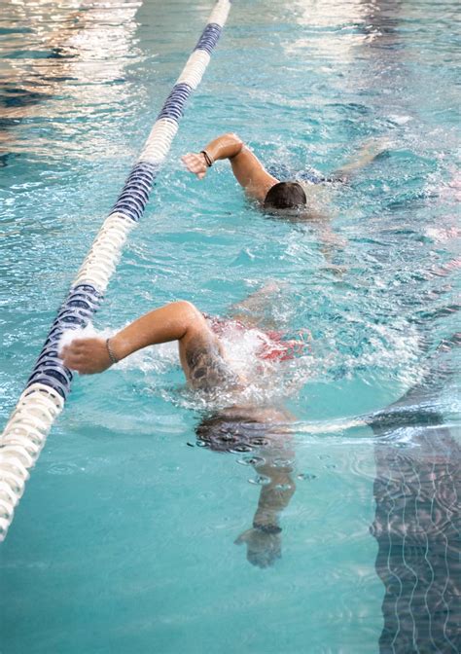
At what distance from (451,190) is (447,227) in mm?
582

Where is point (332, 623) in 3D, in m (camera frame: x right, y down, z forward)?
(0.24, 0.70, 1.81)

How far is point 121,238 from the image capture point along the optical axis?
3.83m

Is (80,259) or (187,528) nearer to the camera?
(187,528)

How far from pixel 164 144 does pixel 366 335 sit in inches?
105

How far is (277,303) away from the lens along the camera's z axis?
11.5ft

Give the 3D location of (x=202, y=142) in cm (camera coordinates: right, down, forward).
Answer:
(-21, -141, 584)

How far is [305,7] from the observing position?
11281 mm

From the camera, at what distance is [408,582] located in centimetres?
183

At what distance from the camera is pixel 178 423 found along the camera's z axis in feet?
8.61

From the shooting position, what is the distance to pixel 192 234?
432 cm

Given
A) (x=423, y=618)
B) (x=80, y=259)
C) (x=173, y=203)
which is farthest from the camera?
(x=173, y=203)

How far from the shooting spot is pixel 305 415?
8.92 feet

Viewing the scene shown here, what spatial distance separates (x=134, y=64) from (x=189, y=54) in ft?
2.49

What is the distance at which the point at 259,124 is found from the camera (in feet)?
20.5

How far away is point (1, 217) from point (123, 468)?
8.80ft

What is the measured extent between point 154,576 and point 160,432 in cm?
68

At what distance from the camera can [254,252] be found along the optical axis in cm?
412

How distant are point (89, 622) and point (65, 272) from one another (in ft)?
7.55

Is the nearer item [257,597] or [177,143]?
[257,597]

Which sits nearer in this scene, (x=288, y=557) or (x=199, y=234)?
(x=288, y=557)

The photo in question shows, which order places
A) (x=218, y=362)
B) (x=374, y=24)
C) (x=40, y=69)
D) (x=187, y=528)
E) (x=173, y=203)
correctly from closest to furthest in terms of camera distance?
(x=187, y=528) < (x=218, y=362) < (x=173, y=203) < (x=40, y=69) < (x=374, y=24)

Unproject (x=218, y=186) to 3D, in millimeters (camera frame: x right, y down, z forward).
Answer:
(-79, -916, 4969)
